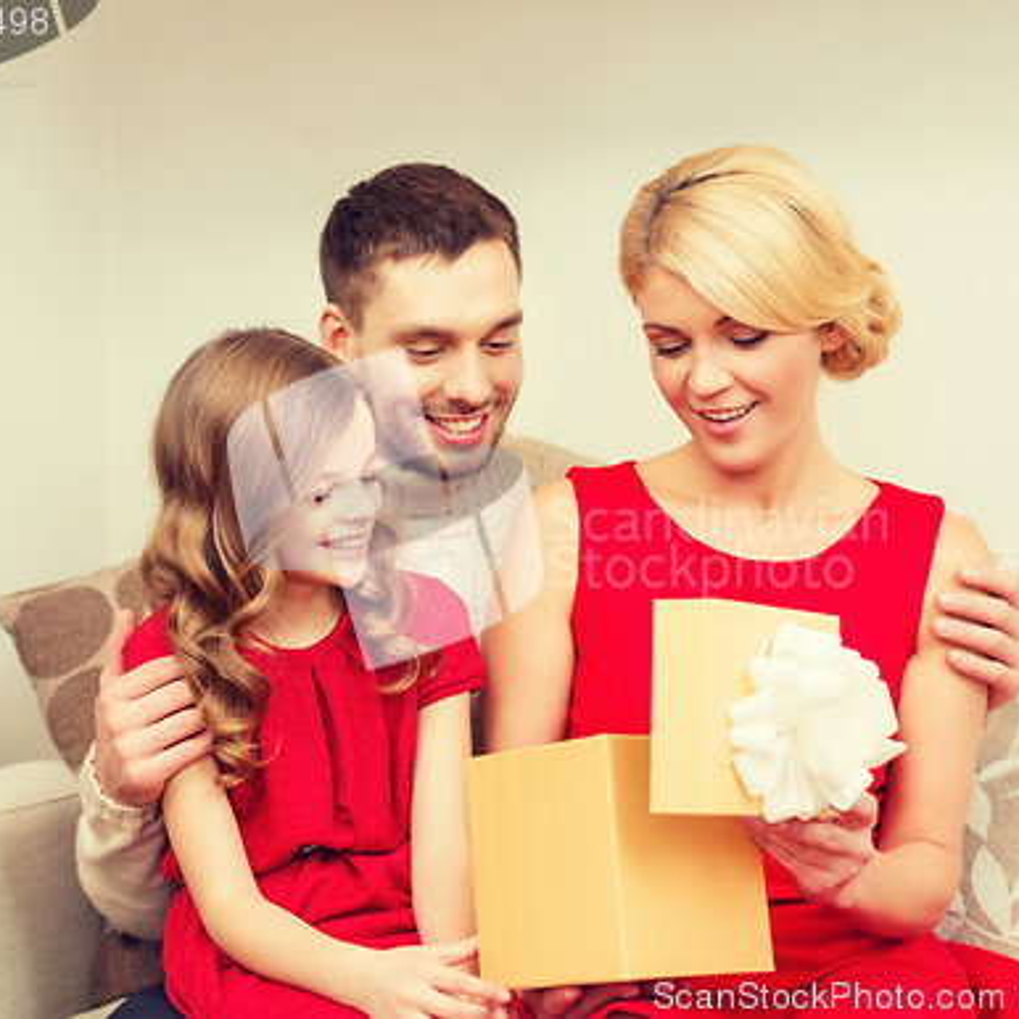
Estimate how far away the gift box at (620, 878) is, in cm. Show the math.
Endpoints: (472, 861), (761, 861)
Real span ≈ 20.4 cm
Span in the image = 761 - 472 = 289 px
Focal length ≈ 1120 px
Distance = focal length · real span / span in the image = 1120 · 20.4 / 289 = 79.1 cm
